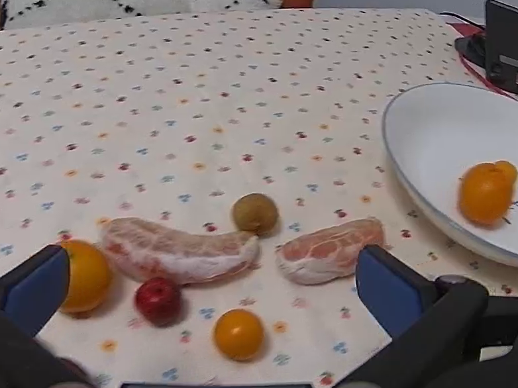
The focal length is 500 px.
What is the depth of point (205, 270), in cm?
25.2
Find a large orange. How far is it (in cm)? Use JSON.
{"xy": [89, 270], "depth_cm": 23.1}
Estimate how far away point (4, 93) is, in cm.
40.4
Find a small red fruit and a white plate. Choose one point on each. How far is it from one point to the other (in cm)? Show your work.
Small red fruit: pixel (159, 300), depth ≈ 23.3 cm
White plate: pixel (438, 130), depth ≈ 37.8 cm
Gap in the image plane ≈ 22.8 cm
Depth gap = 37.8 − 23.3 = 14.5 cm
Straight-line distance = √(gap in the image plane² + depth gap²) = √(22.8² + 14.5²) = 27.0 cm
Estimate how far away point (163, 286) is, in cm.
23.8
